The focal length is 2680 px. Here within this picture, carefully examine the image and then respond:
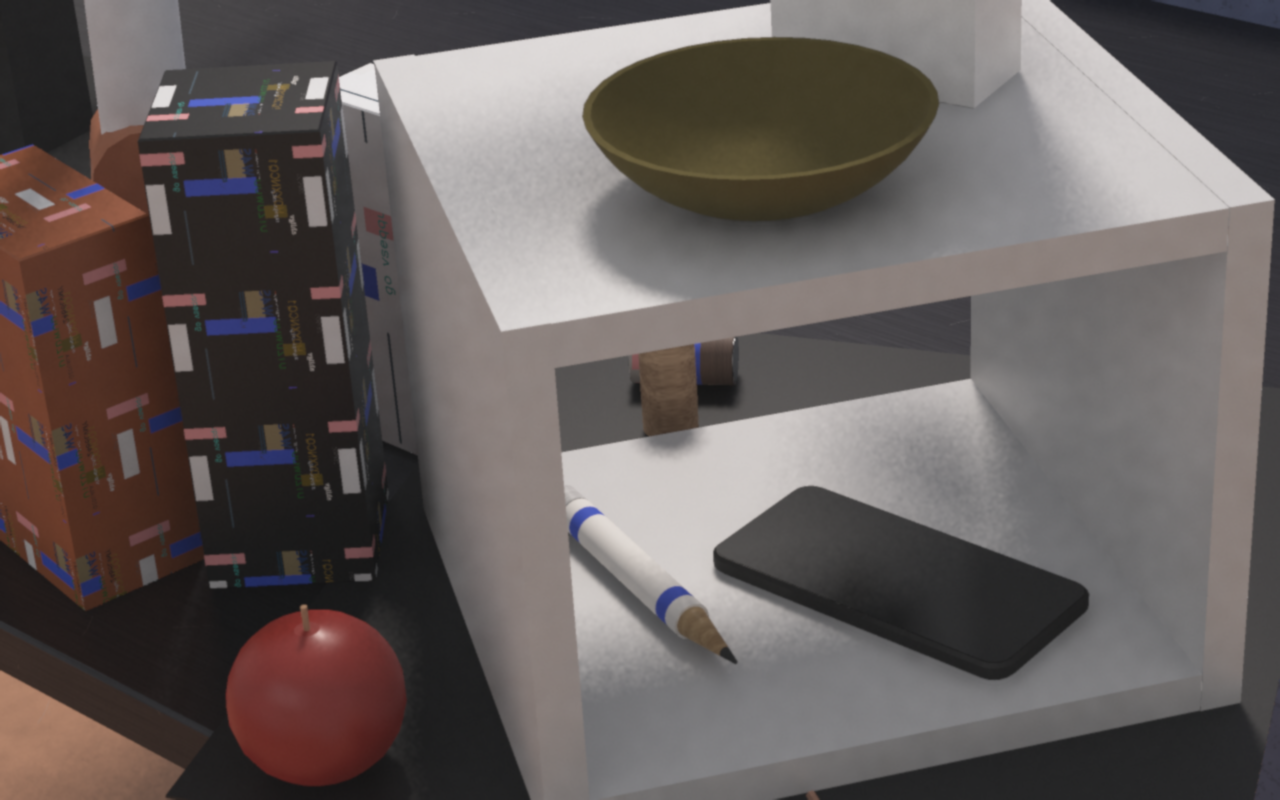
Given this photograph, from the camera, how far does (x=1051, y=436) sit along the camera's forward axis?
1.148 metres

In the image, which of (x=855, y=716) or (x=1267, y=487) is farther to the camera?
(x=1267, y=487)

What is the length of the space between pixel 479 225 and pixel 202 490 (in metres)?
0.238

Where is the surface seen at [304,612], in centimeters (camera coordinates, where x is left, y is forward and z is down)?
(12.6, 100.3, 8.0)

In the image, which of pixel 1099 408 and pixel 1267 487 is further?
pixel 1267 487

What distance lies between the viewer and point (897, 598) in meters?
1.072

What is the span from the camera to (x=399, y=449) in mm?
1249

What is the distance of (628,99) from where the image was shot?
98.4 cm

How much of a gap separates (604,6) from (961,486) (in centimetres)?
66.0

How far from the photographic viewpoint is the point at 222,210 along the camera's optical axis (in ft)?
3.488

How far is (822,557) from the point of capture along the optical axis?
3.612ft

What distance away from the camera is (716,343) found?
126.8 cm

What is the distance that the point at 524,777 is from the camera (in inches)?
40.14

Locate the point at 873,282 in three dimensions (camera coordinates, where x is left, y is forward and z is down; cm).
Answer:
(-7.9, 90.9, -4.0)

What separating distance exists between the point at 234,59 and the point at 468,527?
70.8 cm

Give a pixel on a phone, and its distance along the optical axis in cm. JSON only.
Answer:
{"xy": [903, 581], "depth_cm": 108.2}

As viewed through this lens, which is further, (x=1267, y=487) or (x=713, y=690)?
(x=1267, y=487)

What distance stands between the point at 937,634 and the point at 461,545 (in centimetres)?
19.5
